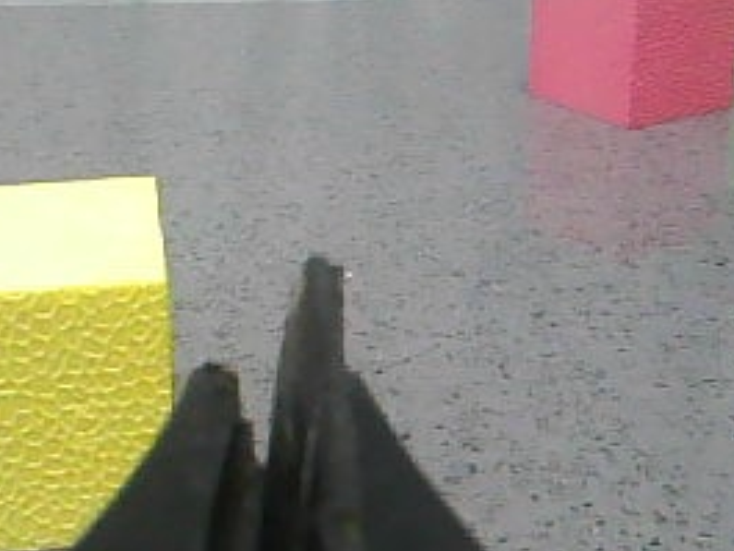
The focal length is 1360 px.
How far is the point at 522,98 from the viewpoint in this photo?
23.24 inches

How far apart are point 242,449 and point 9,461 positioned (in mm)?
183

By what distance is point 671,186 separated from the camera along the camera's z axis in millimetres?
492

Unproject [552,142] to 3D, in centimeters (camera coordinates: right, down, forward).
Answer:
(7.2, -5.2, 53.6)

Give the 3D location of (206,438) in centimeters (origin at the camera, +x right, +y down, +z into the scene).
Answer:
(-1.2, 1.2, 10.1)

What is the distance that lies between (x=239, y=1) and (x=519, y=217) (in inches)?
13.91

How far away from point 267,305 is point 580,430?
10.4 cm

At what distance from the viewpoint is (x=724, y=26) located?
0.560m

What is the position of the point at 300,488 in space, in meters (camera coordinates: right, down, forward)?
(-0.005, 0.015, 0.099)

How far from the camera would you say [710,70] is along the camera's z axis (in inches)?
22.22

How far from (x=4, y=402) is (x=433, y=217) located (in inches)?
8.56

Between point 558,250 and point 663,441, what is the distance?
11.6cm

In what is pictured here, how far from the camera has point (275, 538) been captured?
0.350ft

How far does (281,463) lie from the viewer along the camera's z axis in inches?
4.40

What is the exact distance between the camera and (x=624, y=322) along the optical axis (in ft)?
1.285

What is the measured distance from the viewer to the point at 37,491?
0.281 meters

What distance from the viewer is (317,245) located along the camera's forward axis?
1.442 ft

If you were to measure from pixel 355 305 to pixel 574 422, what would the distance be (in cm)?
8.4
